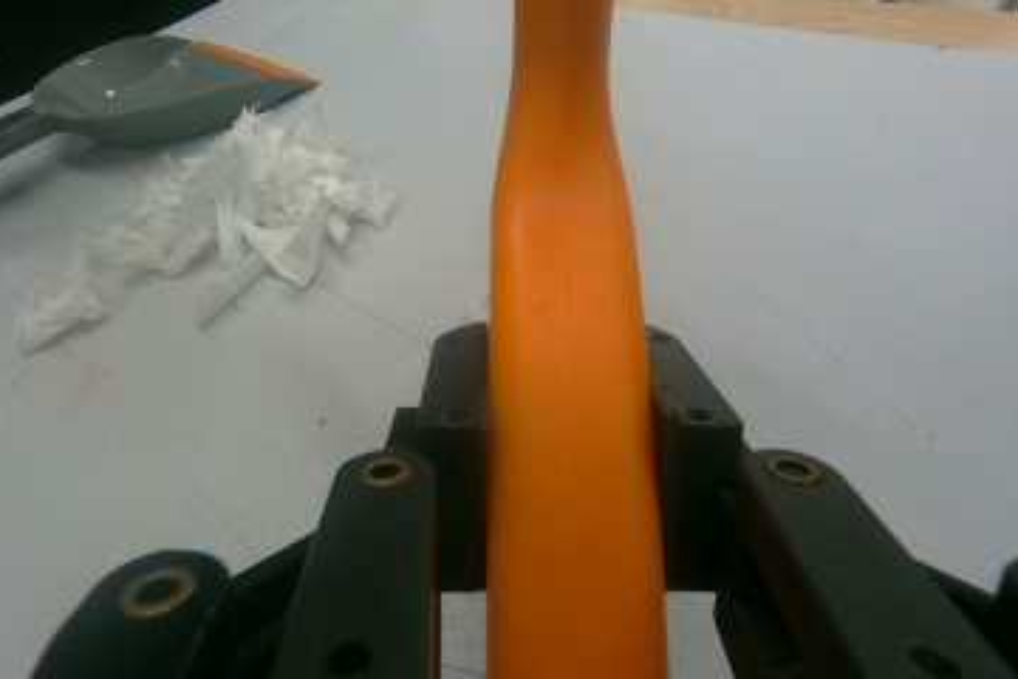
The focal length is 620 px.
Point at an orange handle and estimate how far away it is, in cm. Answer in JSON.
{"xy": [575, 570], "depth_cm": 7.4}
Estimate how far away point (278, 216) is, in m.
0.295
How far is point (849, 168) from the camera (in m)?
0.264
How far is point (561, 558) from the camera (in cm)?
7.4
